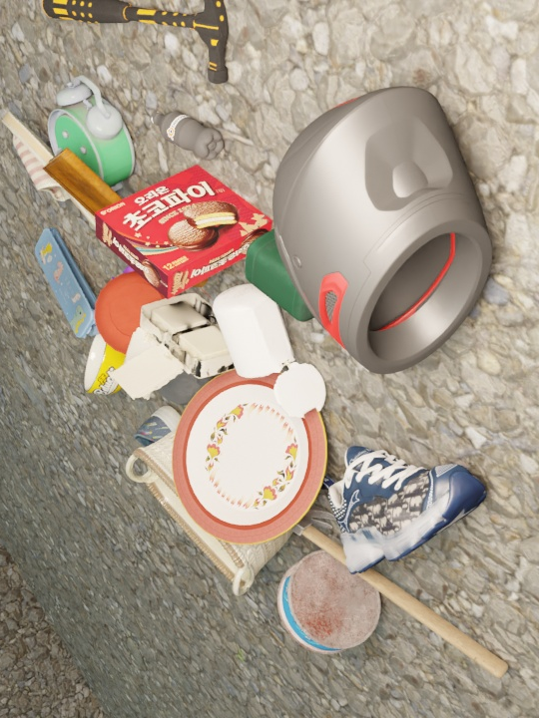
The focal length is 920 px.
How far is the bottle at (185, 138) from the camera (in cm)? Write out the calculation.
Opposite edges: (156, 116), (221, 152)
True size across the view ≈ 8.6 cm
Apparent size = √((221 - 156)² + (152 - 116)²) = 74 px
Distance = focal length × true size / apparent size = 920 × 8.6 / 74 = 106.9 cm
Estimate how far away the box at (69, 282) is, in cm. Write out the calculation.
Opposite edges: (41, 232), (93, 334)
True size across the view ≈ 18.5 cm
Apparent size = √((93 - 41)² + (334 - 232)²) = 114 px
Distance = focal length × true size / apparent size = 920 × 18.5 / 114 = 149.3 cm
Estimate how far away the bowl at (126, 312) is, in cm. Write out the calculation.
Opposite edges: (144, 278), (102, 337)
True size across the view ≈ 10.1 cm
Apparent size = √((144 - 102)² + (337 - 278)²) = 72 px
Distance = focal length × true size / apparent size = 920 × 10.1 / 72 = 129.1 cm
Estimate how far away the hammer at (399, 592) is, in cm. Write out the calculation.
Opposite edges: (300, 525), (506, 673)
True size across the view ≈ 31.6 cm
Apparent size = √((506 - 300)² + (673 - 525)²) = 254 px
Distance = focal length × true size / apparent size = 920 × 31.6 / 254 = 114.5 cm
